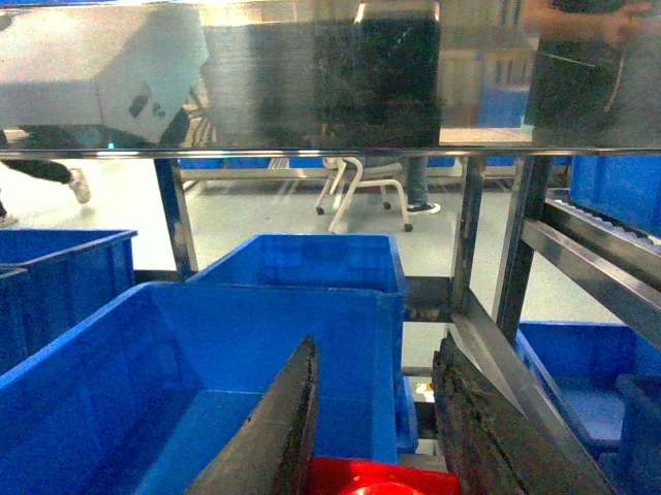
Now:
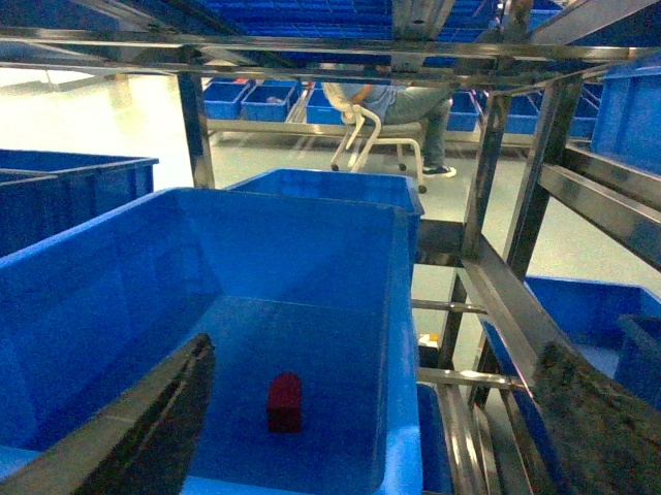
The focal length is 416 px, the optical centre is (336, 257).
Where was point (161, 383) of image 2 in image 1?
on the gripper
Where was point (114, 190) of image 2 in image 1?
[89, 271]
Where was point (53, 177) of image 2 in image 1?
[21, 271]
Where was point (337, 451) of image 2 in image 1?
out of view
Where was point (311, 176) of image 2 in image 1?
[293, 240]
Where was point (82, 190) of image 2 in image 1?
[54, 279]
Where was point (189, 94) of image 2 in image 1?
[165, 168]
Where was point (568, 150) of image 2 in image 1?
[547, 204]
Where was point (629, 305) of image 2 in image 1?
[623, 345]
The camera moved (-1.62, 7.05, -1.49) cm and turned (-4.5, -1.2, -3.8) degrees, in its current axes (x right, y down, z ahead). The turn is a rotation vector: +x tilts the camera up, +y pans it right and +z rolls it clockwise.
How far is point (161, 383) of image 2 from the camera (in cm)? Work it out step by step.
Match in image 1: it moves with the camera, so can't triangulate
Depth by eye ≈ 7.8 cm
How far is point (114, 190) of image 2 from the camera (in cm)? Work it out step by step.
Match in image 1: (89, 271)
Lens distortion: small
Without the rotation = (89, 271) rotated by (4.5, 1.2, 3.8) degrees = (101, 222)
Parallax in y = 222 − 190 = 32 px
Pixels from centre = 222 − 257 = -35 px
Depth = (focal length × move down − pixels from centre × move ahead) ÷ parallax = (416 × 7.05 − (-35) × (-1.49)) ÷ 32 = (2932.8 − 52.15) ÷ 32 = 2880.65 ÷ 32 = 90.0 cm
